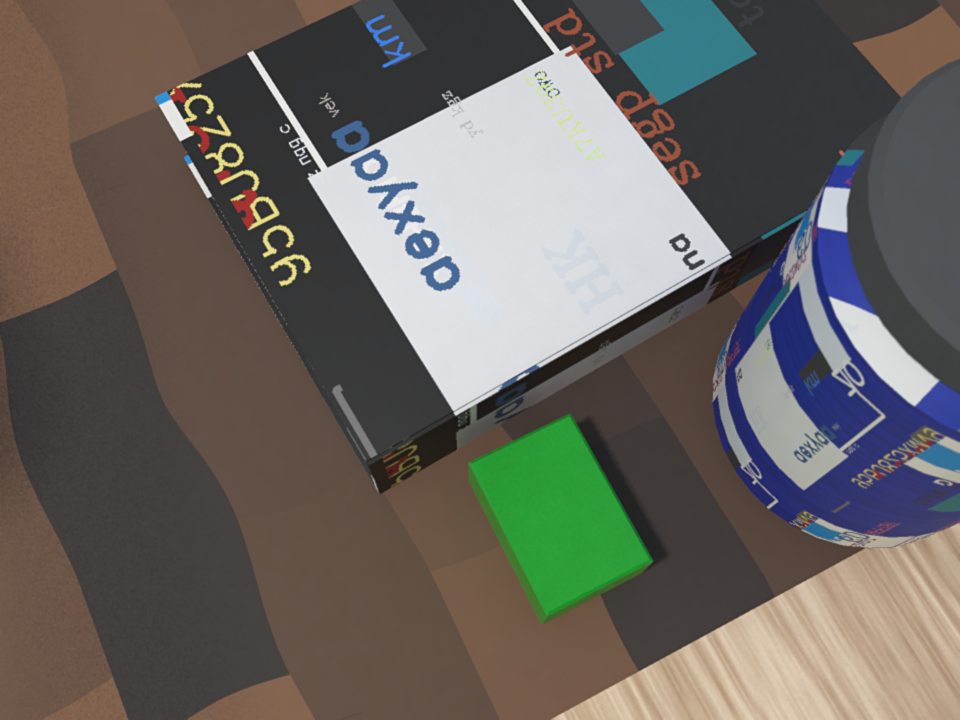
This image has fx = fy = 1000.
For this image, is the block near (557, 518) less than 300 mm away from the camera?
yes

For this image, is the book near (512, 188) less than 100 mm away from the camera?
no

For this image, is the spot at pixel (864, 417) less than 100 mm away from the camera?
no

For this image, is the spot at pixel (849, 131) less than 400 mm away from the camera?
yes

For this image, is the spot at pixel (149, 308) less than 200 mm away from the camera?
no

